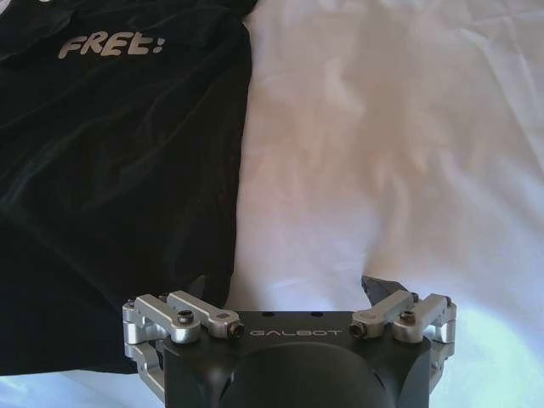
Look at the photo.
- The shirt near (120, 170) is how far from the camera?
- Maybe 11.9 in.
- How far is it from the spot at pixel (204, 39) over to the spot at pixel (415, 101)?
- My estimate is 9.4 in.
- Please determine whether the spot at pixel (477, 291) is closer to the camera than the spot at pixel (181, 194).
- yes
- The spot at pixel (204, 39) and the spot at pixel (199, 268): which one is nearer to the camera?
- The spot at pixel (199, 268) is closest.
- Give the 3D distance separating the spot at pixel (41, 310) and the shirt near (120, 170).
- roughly 5.1 in
